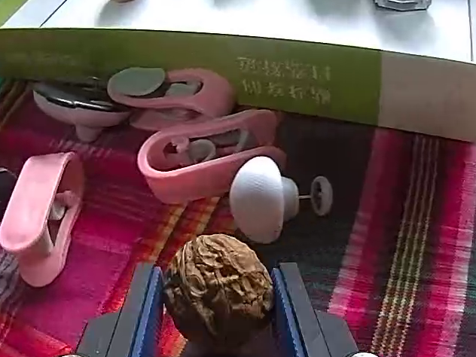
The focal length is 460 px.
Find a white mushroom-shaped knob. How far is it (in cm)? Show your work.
Pixel: (263, 194)
Opposite edges: (258, 156), (290, 218)
Apparent span = sqrt((290 - 258)^2 + (218 - 156)^2) = 70 px
Actual span ≈ 2.1 cm
Depth = focal length * actual span / apparent span = 460 * 2.1 / 70 = 13.8 cm
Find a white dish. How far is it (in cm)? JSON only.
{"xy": [83, 108], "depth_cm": 16.5}
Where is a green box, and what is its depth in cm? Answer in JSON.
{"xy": [184, 51], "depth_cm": 16.7}
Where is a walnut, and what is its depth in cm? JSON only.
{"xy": [218, 292], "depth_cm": 10.7}
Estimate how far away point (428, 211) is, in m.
0.137
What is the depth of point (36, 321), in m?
0.144
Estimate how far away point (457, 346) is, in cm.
10.8
